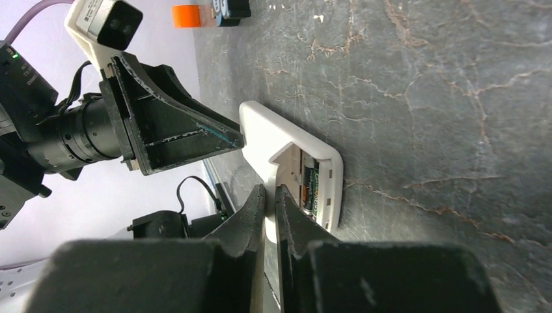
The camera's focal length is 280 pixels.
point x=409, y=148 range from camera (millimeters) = 105
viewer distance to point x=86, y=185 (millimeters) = 664
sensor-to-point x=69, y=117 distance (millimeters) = 252
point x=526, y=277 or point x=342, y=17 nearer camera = point x=526, y=277
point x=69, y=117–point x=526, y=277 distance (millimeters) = 317
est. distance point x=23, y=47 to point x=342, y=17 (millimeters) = 630
